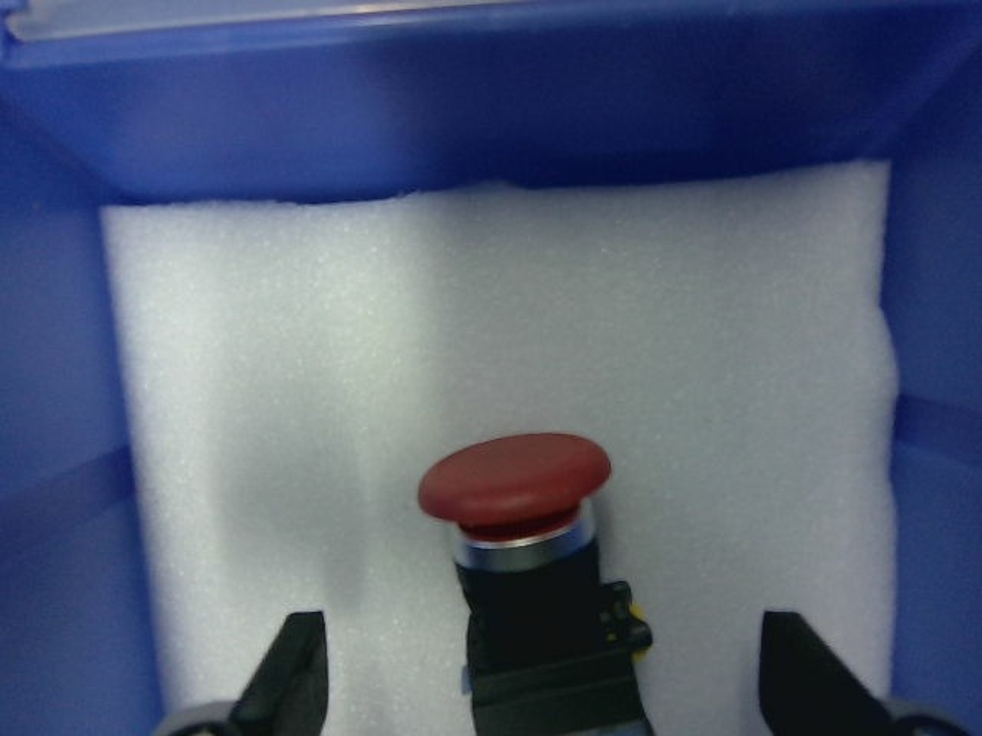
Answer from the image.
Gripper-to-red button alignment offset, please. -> Translate 9 millimeters to the left and 39 millimeters up.
